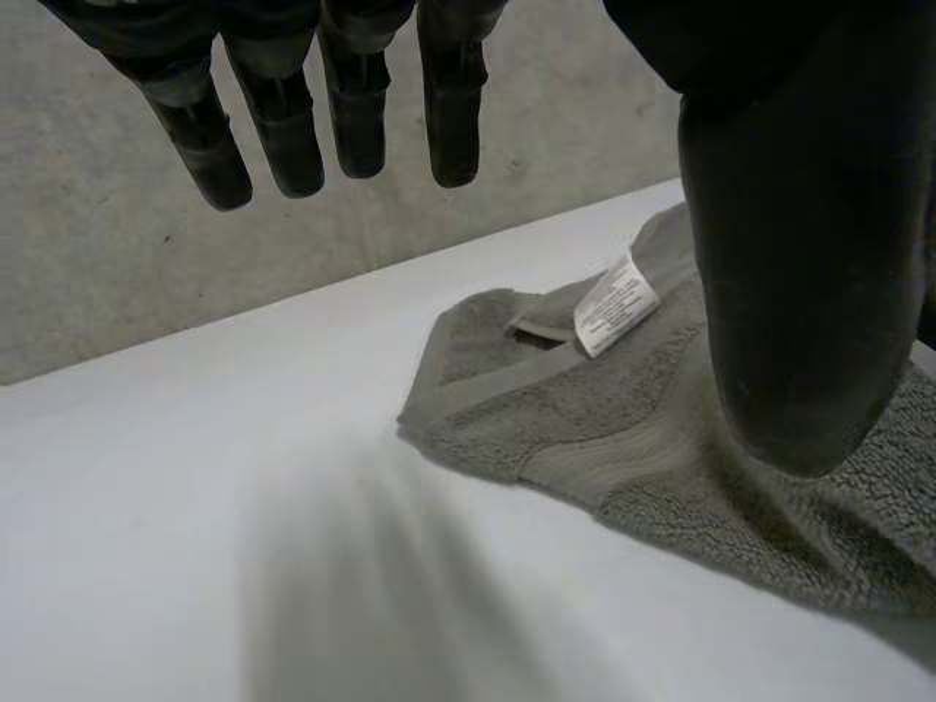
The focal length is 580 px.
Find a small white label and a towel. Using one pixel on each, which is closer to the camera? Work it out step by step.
Small white label: at (622, 299), depth ≈ 30.0 cm
Towel: at (619, 432), depth ≈ 27.0 cm
Compare the depths: 27.0 < 30.0
Closer to the camera: towel
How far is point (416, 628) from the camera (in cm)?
20.1
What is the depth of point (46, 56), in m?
0.52
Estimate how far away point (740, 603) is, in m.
0.18
